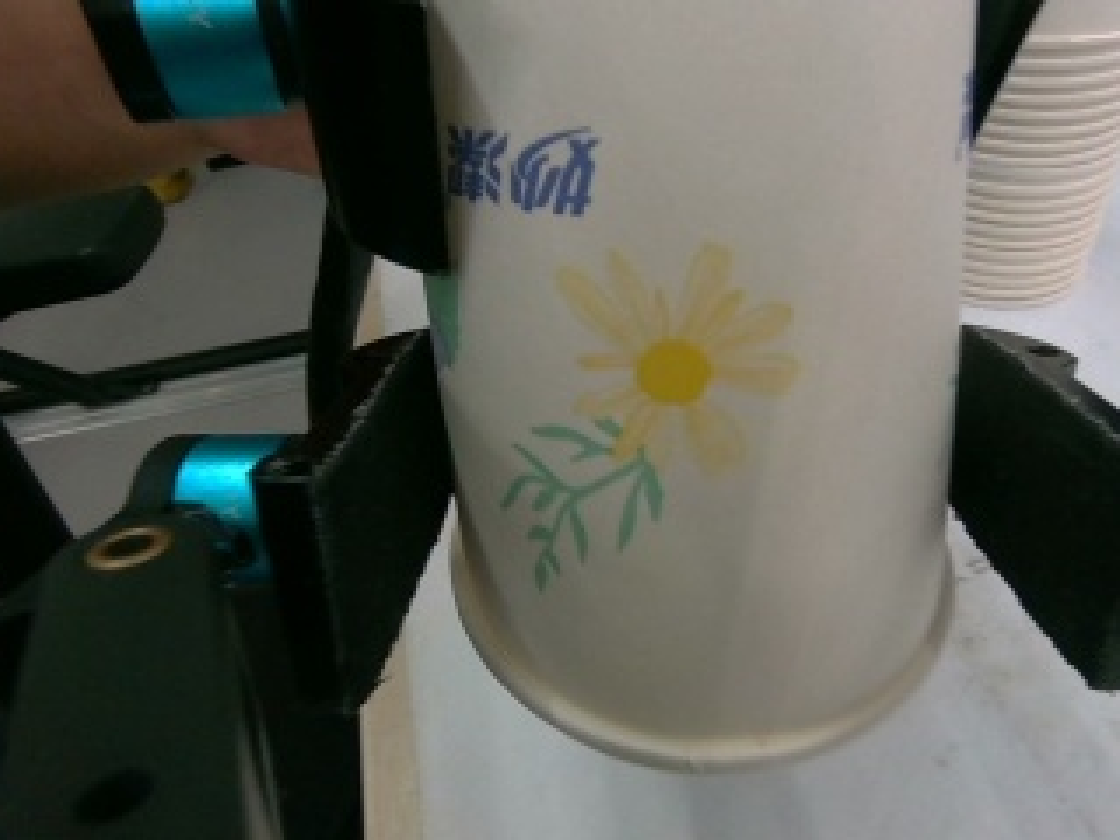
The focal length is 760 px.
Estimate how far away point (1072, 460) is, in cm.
8.5
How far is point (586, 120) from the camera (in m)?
0.067
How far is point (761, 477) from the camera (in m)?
0.079
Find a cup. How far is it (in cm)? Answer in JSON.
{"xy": [705, 148], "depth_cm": 6.6}
